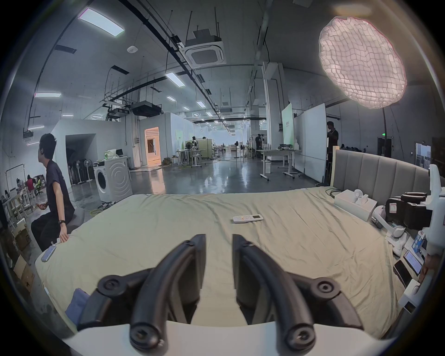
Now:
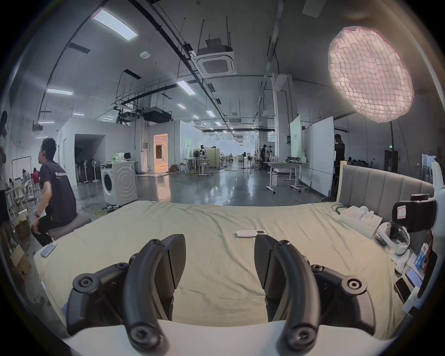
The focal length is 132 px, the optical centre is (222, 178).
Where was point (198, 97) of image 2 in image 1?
[188, 89]
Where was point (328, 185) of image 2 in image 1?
[321, 171]
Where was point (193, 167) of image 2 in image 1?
[186, 159]
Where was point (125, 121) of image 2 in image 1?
[115, 117]
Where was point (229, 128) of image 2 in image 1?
[220, 119]
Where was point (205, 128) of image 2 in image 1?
[196, 119]
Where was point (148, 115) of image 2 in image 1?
[138, 109]
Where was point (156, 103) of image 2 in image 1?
[145, 97]
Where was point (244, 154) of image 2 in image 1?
[236, 143]
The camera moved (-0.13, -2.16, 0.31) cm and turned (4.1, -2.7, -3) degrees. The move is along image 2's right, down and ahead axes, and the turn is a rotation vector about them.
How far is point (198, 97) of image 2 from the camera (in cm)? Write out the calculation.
Match in image 1: (188, 89)
Lens distortion: too large to triangulate
Depth ≈ 623.0 cm
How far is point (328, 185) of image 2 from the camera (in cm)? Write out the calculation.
Match in image 1: (321, 171)
Lens distortion: too large to triangulate
Depth ≈ 233.2 cm
